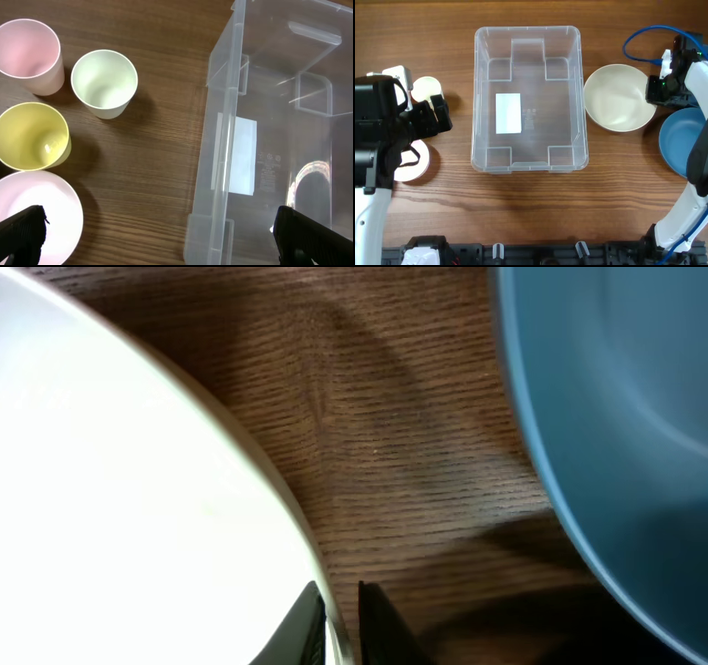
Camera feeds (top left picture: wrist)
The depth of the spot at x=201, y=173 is 33.5 centimetres.
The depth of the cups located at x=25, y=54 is 31.6 centimetres.
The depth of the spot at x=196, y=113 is 39.0 centimetres.
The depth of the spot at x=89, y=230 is 31.5 centimetres.
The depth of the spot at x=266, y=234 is 37.5 centimetres.
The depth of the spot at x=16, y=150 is 27.8 centimetres.
